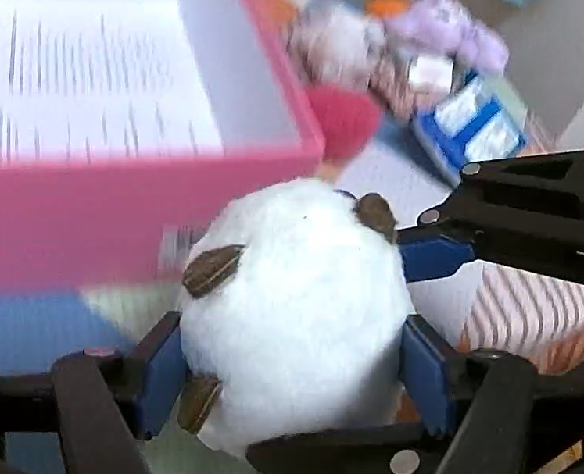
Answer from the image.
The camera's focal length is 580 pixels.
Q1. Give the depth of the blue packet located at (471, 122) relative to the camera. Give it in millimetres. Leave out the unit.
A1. 448

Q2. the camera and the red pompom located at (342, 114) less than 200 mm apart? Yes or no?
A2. no

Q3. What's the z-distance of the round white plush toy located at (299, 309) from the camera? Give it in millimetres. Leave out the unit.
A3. 139

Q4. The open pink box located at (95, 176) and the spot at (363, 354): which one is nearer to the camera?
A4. spot at (363, 354)

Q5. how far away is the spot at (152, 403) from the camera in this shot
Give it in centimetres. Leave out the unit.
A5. 11.6

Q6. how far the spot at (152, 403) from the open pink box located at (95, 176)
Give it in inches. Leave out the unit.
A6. 5.4

